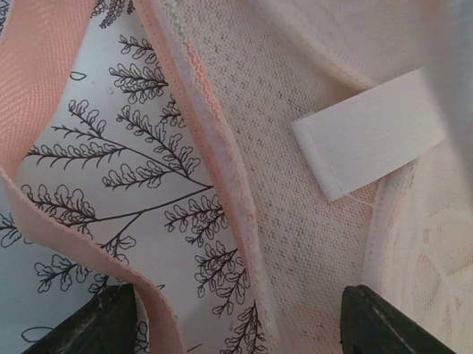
How far forward of the tool tip is the laundry bag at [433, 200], along the tool axis?
The laundry bag is 0.06 metres ahead.
How far left or right of the fingertips is the laundry bag?
It's 0.08 metres right.
